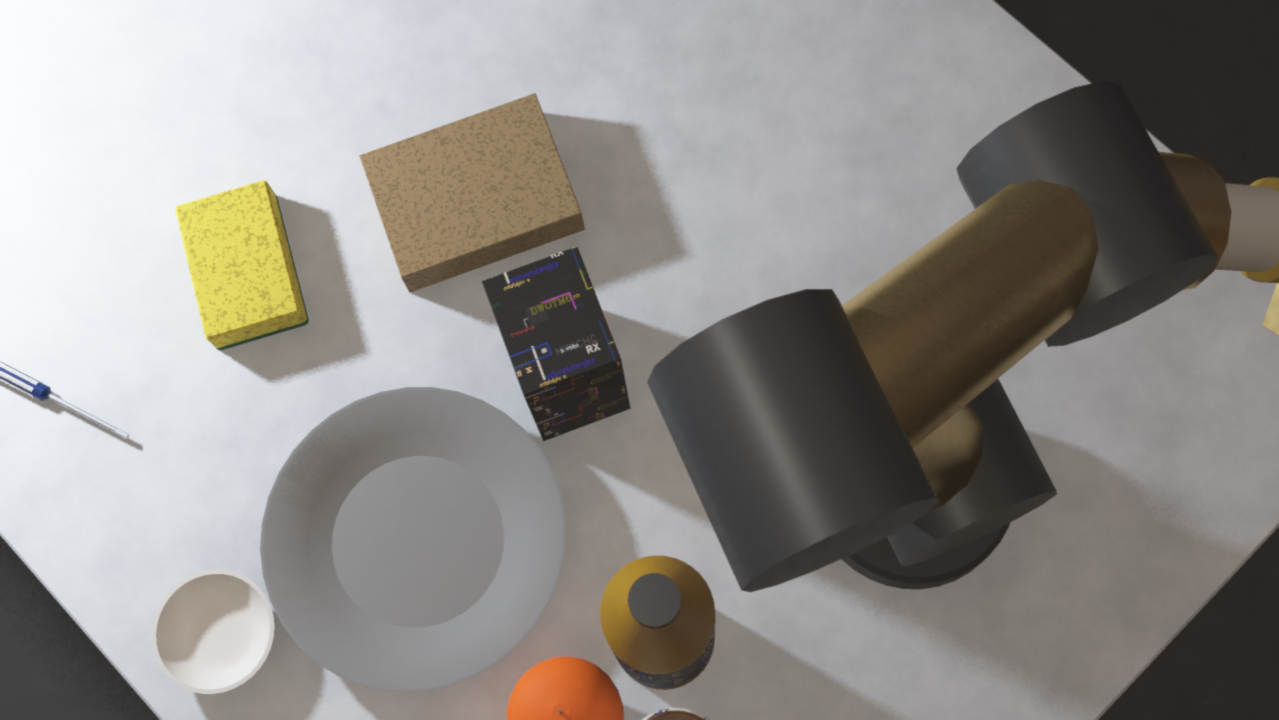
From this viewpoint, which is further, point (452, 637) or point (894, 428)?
point (452, 637)

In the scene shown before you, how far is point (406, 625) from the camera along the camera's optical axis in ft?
3.647

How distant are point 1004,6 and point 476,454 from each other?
3.571ft

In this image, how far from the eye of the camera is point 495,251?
116.5cm

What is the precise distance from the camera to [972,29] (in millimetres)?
1220

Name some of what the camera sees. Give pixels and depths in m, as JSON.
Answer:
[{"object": "plate", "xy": [413, 539], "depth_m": 1.128}, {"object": "box", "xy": [559, 343], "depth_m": 1.034}]

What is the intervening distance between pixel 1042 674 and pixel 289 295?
579 mm

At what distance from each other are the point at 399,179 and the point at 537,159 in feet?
0.327

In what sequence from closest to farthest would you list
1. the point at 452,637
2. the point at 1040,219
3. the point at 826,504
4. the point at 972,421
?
the point at 826,504 → the point at 1040,219 → the point at 972,421 → the point at 452,637

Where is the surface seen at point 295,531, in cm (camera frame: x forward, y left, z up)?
(112.2, 23.6, -11.8)

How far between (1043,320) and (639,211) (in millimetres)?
414

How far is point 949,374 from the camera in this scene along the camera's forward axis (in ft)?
2.621

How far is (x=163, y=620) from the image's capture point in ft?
3.633

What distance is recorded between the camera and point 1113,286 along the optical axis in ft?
2.824

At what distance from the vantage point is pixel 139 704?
5.773 feet

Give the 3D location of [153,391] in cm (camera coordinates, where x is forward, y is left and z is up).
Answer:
(116.9, 34.8, -2.3)

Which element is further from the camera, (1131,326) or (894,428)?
(1131,326)

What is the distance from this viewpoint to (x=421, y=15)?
124.3 centimetres
